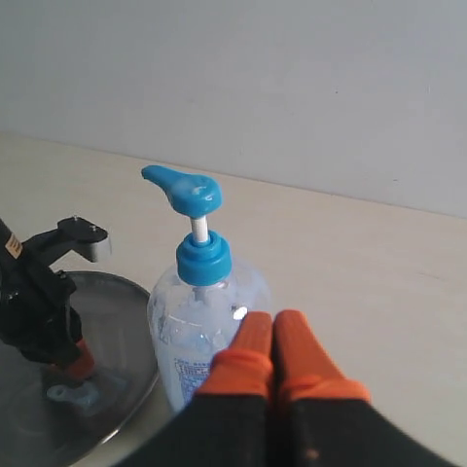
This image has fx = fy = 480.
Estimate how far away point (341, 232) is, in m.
0.674
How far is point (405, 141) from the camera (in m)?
0.659
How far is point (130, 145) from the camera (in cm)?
86.7
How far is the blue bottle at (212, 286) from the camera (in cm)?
33.3
